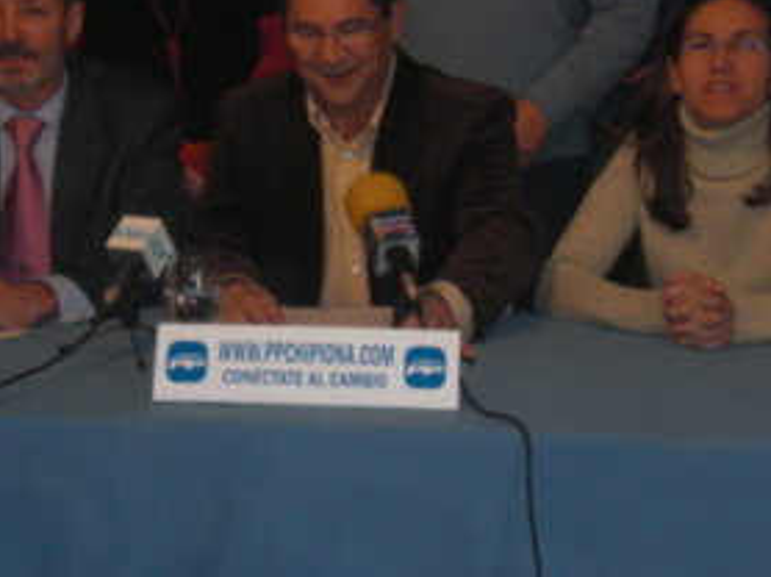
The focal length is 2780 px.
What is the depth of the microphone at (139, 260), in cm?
381.0
